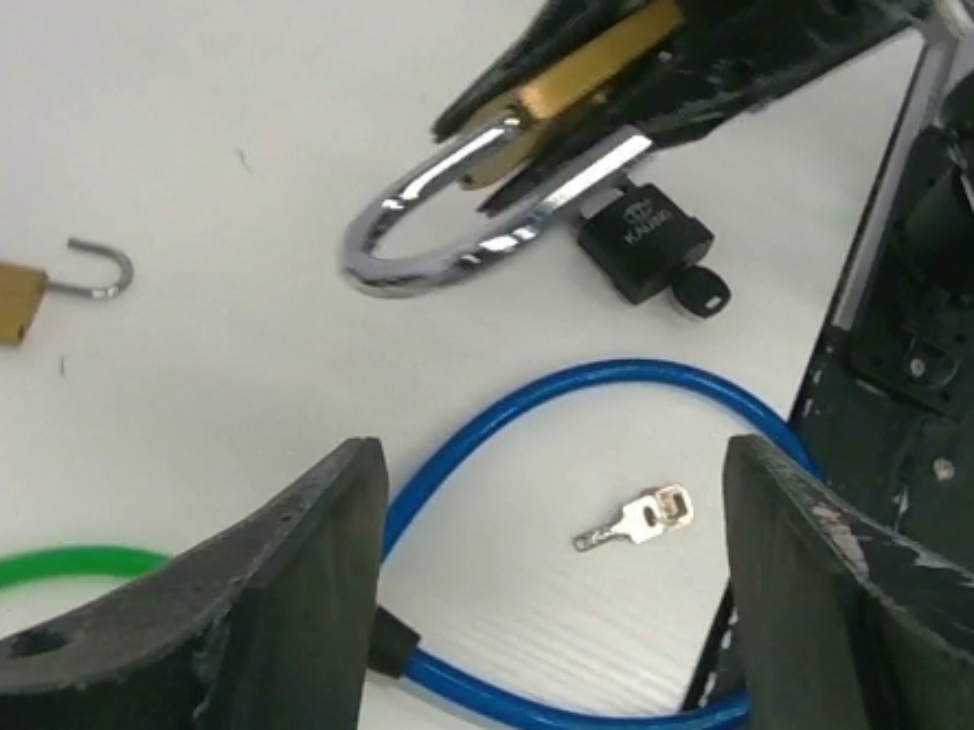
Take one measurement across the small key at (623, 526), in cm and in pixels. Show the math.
True span: about 6.0 cm
Edges: (574, 547), (690, 498)
Apparent span = sqrt((690 - 574)^2 + (547 - 498)^2) = 126 px
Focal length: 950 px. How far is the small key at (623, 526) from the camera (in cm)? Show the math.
Depth = focal length * true span / apparent span = 950 * 6.0 / 126 = 45.2 cm
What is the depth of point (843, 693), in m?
0.08
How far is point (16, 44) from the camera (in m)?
0.49
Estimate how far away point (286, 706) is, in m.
0.09
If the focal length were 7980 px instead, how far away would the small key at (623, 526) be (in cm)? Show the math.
Depth = focal length * true span / apparent span = 7980 * 6.0 / 126 = 380.0 cm
